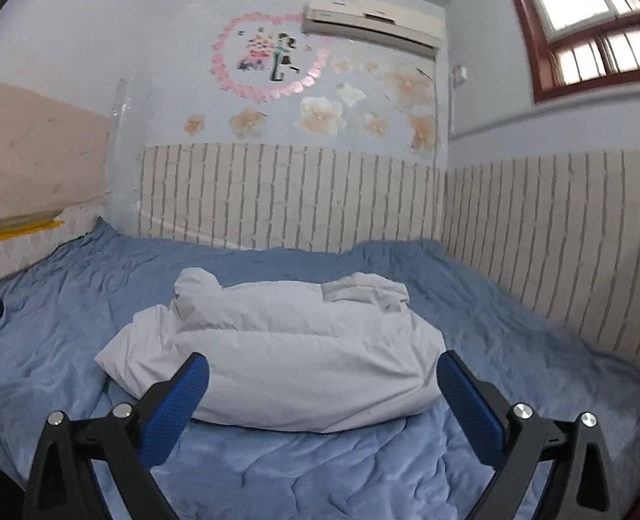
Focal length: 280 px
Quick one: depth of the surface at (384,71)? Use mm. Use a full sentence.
From where the picture was taken, the surface at (384,71) is about 1605 mm away.

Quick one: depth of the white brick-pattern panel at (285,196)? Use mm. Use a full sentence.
From where the picture was taken, the white brick-pattern panel at (285,196) is about 1712 mm away.

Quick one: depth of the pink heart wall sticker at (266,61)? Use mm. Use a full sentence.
From where the picture was taken, the pink heart wall sticker at (266,61) is about 1504 mm away.

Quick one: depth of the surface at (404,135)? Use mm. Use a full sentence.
From where the picture was taken, the surface at (404,135) is about 1720 mm away.

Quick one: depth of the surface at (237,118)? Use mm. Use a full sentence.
From where the picture was taken, the surface at (237,118) is about 1572 mm away.

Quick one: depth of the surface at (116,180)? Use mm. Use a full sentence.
From where the picture was taken, the surface at (116,180) is about 1524 mm away.

